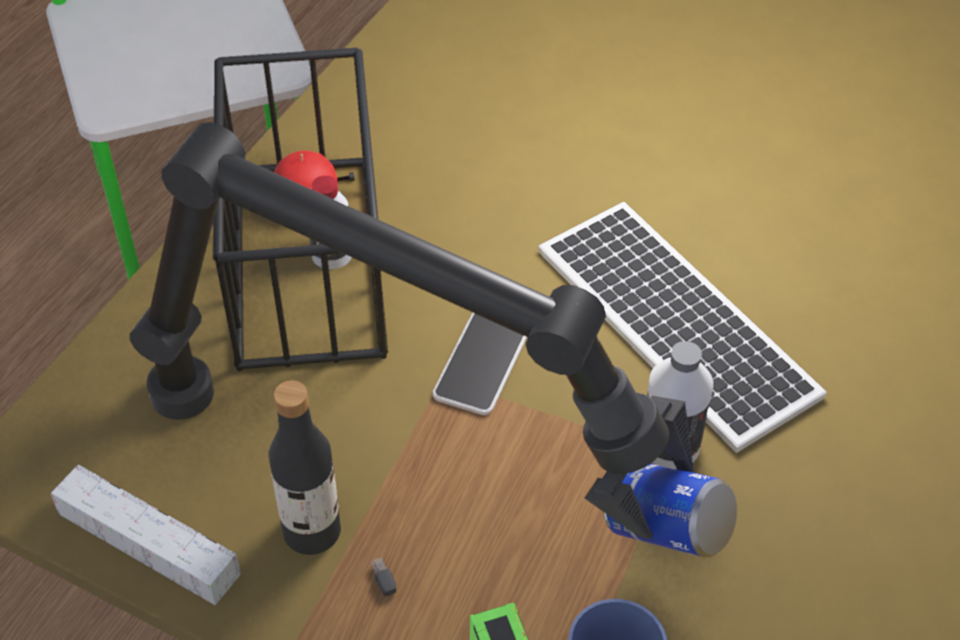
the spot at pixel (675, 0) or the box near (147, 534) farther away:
The spot at pixel (675, 0).
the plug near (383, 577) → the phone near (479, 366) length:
29 cm.
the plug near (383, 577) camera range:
146 cm.
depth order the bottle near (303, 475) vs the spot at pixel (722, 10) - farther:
The spot at pixel (722, 10).
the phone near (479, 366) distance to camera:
164 cm.
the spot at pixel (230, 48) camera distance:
276 cm.
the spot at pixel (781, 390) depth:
161 cm.
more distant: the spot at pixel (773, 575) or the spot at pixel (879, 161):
The spot at pixel (879, 161).
